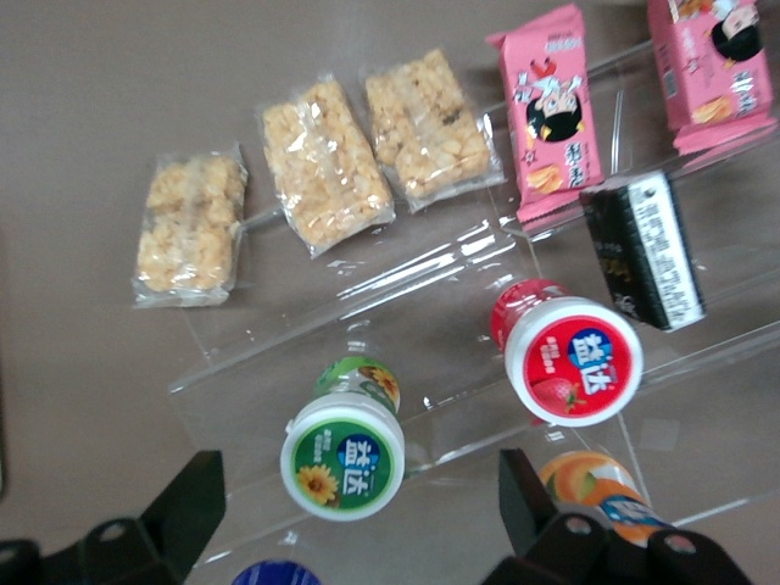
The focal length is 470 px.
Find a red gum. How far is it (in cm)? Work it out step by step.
Location: (563, 354)
Opposite edges: (533, 412), (589, 300)
Size in the image = sqrt((589 - 533)^2 + (412 - 300)^2) = 125 px
Physical size ≈ 5.4 cm
Depth = focal length * physical size / size in the image = 470 * 5.4 / 125 = 20.3 cm
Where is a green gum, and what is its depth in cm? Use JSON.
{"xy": [344, 445], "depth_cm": 20.4}
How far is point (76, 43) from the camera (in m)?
0.344
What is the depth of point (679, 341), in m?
0.364
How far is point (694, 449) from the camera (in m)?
0.378
